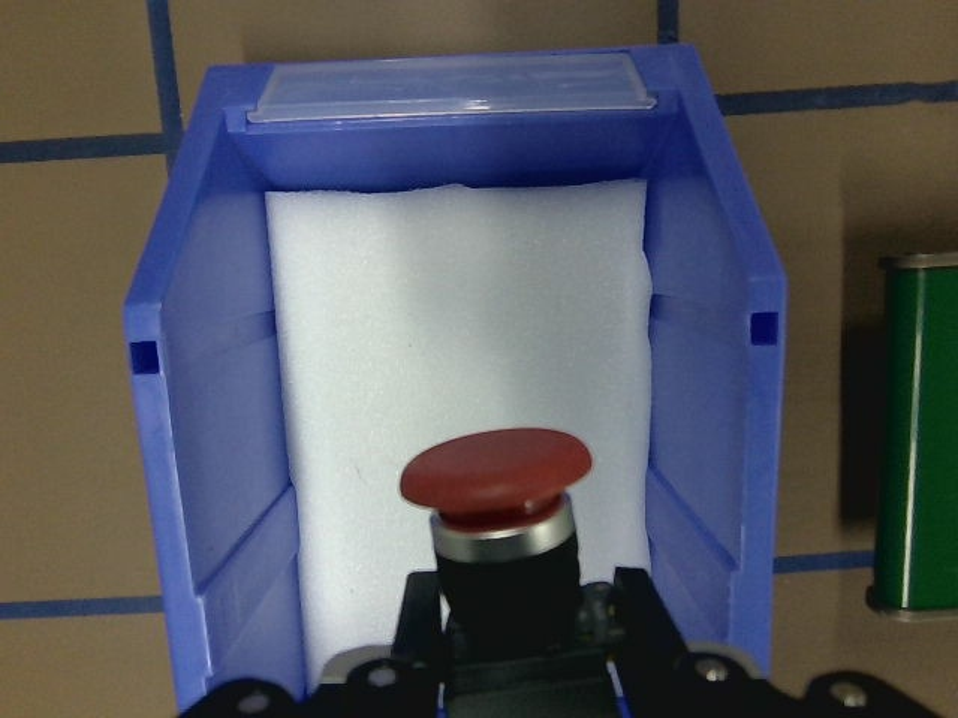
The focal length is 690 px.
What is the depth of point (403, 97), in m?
0.270
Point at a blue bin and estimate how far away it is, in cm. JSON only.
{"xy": [201, 325], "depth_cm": 24.3}
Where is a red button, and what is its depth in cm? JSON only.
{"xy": [506, 470], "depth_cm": 13.1}
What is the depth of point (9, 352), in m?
0.348
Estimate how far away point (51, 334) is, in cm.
34.7
